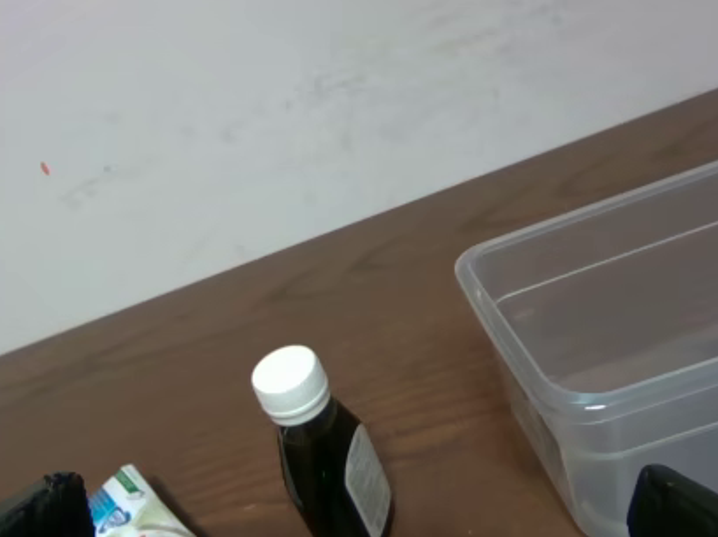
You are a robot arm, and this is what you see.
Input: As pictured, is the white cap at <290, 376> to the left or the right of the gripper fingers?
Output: Left
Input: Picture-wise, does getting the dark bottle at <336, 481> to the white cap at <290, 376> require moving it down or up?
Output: Up
